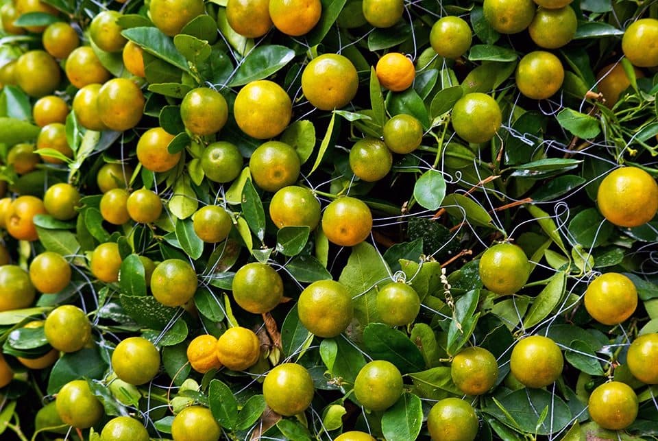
The real width of the ripe orange fruit at pixel (x=262, y=109) is roughly 4.1 cm.
A ruler laid along the green leaf at pixel (x=156, y=44) would read about 5.4 cm.
The scene depth at the green leaf at pixel (x=156, y=44) is 72.1 cm.
